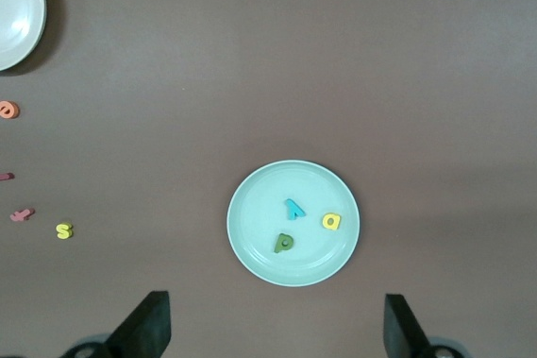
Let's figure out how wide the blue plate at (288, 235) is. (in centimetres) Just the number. 19.7
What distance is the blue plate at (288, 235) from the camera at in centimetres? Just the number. 56.9
